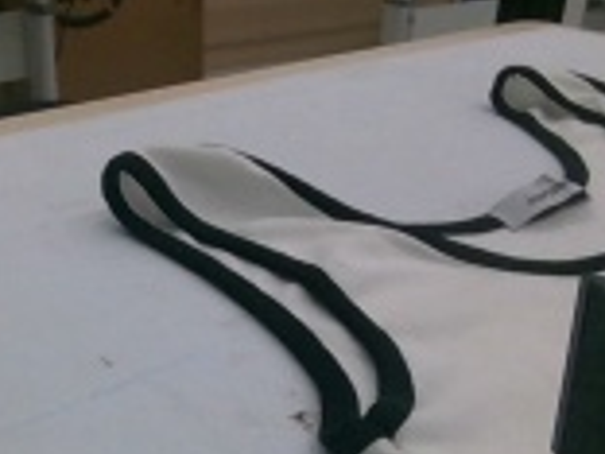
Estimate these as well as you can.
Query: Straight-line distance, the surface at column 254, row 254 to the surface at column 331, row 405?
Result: Best guess: 3.4 inches.
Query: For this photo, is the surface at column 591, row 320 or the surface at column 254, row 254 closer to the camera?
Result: Closer: the surface at column 591, row 320
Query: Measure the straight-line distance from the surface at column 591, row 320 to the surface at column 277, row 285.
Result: Around 6.9 inches, point to point.
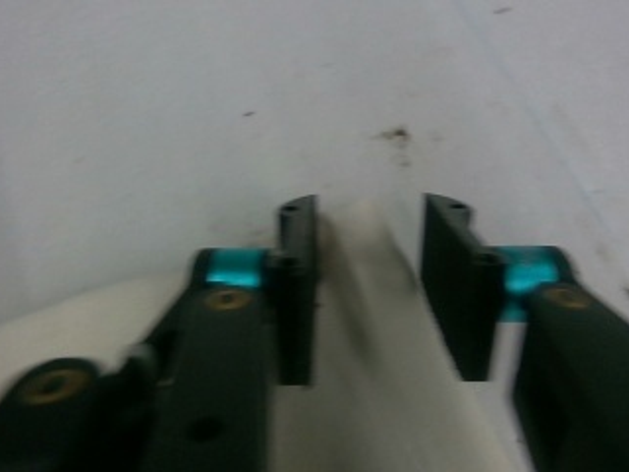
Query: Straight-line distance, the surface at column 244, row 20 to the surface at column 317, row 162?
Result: Best guess: 2.1 inches.
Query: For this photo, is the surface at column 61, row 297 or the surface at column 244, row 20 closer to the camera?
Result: Closer: the surface at column 61, row 297
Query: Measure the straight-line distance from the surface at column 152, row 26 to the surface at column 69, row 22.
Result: Around 1.0 inches, point to point.
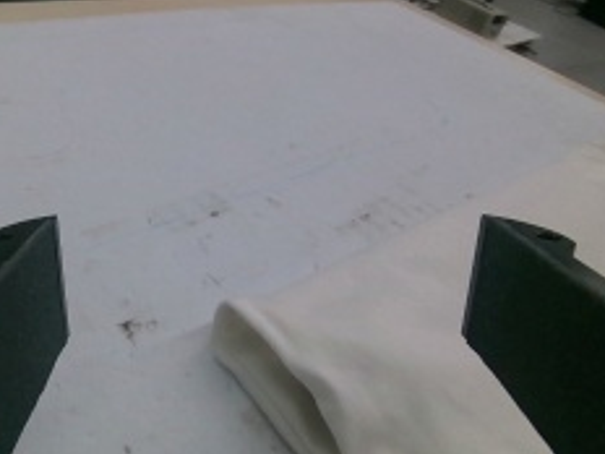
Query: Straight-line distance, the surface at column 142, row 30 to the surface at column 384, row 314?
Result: Best guess: 10.6 inches.
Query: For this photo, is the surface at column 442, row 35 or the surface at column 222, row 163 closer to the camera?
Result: Closer: the surface at column 222, row 163
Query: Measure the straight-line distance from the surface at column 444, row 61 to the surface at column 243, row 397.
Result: Around 16.3 inches, point to point.
